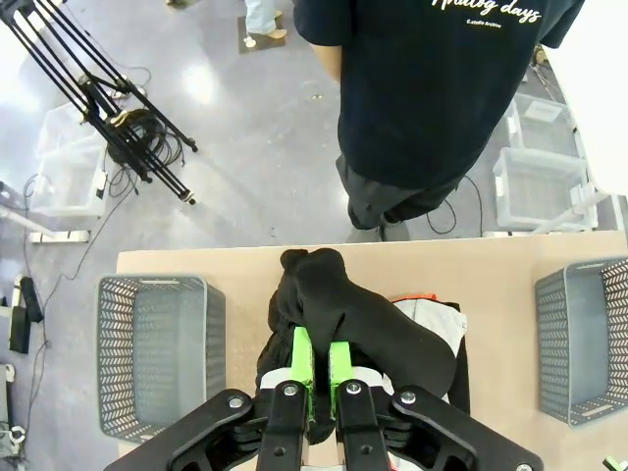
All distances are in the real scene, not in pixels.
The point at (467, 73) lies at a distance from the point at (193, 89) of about 6 ft.
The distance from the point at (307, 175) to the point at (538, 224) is 4 ft.
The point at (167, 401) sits 2 ft from the camera.
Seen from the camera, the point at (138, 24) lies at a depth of 7 ft.
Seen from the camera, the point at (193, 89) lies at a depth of 6 ft.
